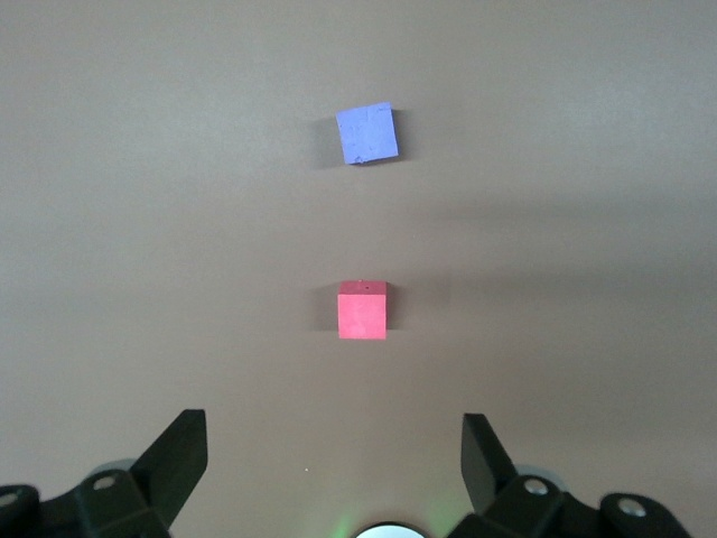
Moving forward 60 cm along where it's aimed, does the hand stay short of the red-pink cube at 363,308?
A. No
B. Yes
A. No
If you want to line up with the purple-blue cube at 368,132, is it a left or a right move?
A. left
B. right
B. right
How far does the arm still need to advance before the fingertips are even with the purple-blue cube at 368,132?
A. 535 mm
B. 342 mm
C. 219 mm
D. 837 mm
B. 342 mm
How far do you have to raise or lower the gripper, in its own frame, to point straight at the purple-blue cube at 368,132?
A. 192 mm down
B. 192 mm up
B. 192 mm up
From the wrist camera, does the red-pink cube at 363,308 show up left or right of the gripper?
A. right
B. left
A. right
